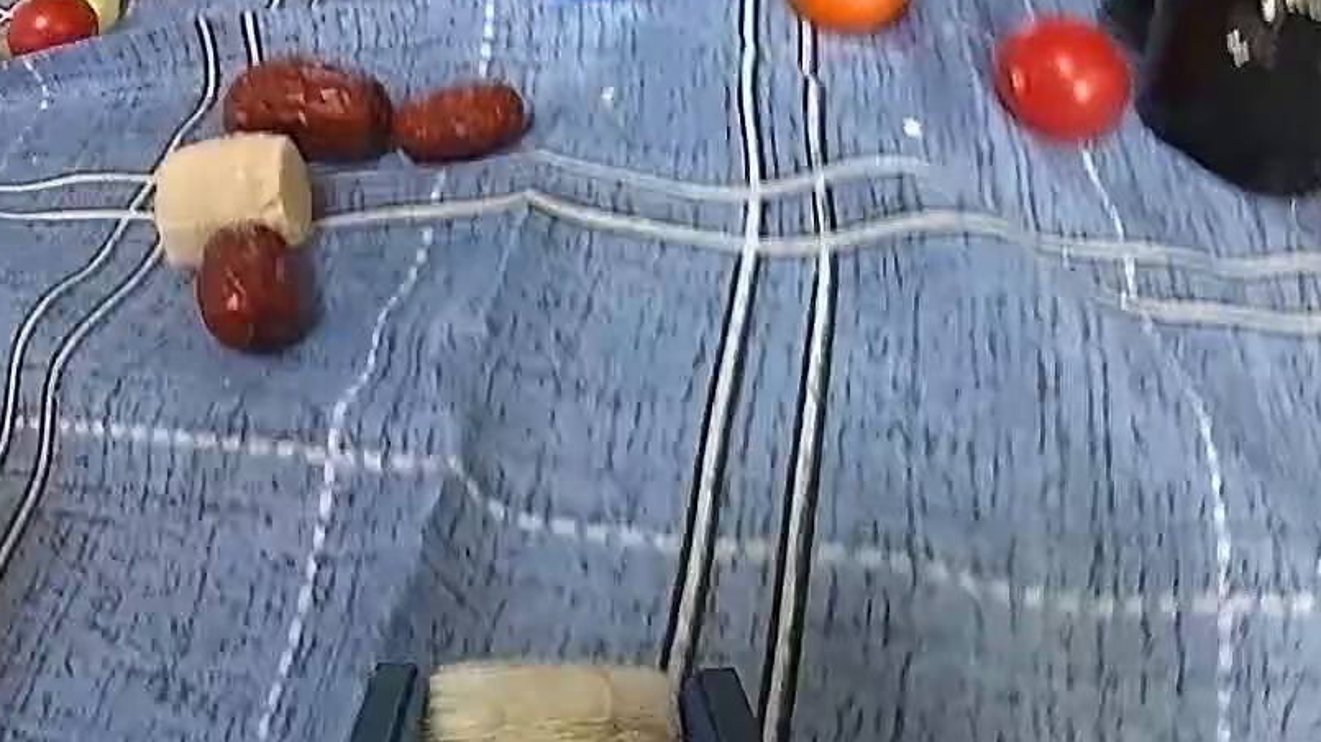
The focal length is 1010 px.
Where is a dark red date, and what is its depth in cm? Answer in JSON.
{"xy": [475, 117], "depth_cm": 22.4}
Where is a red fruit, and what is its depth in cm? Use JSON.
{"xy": [1057, 73], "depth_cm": 19.1}
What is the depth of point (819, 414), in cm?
17.0
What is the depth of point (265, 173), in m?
0.208
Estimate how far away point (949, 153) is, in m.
0.201
